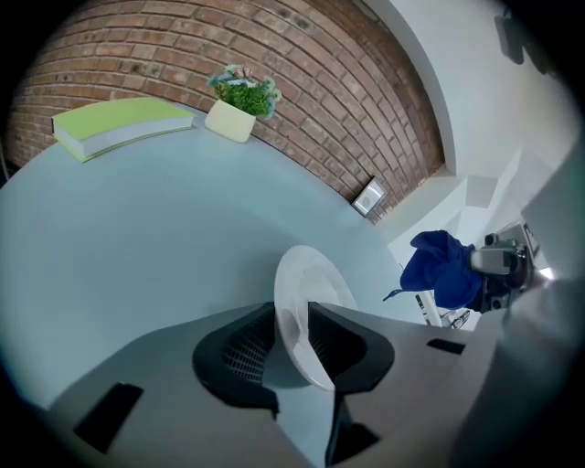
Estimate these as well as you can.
Input: Checking: how far is the surface at <359, 145> from my camera right now? A rough figure will do. Use a full sentence.
Output: The distance between the lens and the surface at <359, 145> is 517 millimeters.
Input: Is the surface at <411, 178> more in the foreground than the surface at <313, 193>? Answer yes or no.
Output: No.
Input: Measured from the camera, is the surface at <275, 132> farther than the surface at <399, 315>? Answer yes or no.
Output: Yes.
Input: I'd like to know the distance between the surface at <399, 315> and the surface at <207, 307>. A rough figure will do. Use a full sentence.
Output: The estimated distance from the surface at <207, 307> to the surface at <399, 315> is 462 millimeters.
Input: So how much further back is the surface at <374, 188> than the surface at <207, 307>, then? A rough figure will do. Use a full sentence.
Output: The surface at <374, 188> sits deeper in the scene than the surface at <207, 307>, by 588 millimeters.
